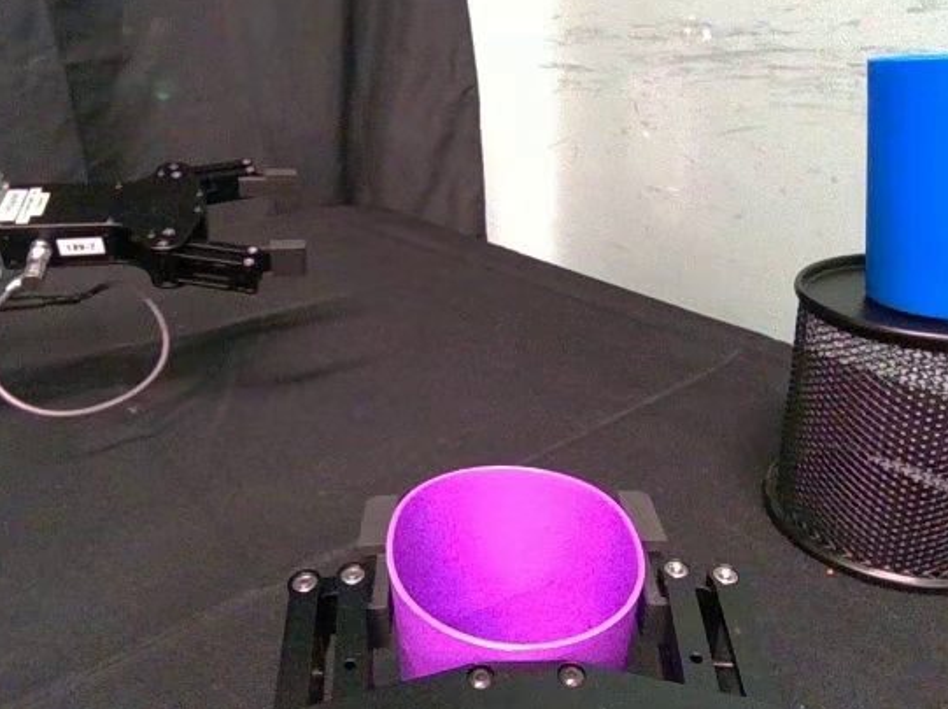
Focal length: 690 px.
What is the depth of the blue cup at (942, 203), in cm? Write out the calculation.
Actual size ≈ 8.3 cm
Endpoints: (942, 55), (942, 317)
Size in pixels = 317 - 55 = 262 px
Depth = focal length · actual size / size in pixels = 690 · 8.3 / 262 = 21.9 cm
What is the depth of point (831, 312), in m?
0.232
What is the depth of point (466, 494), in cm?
16.5
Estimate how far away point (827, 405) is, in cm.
24.2
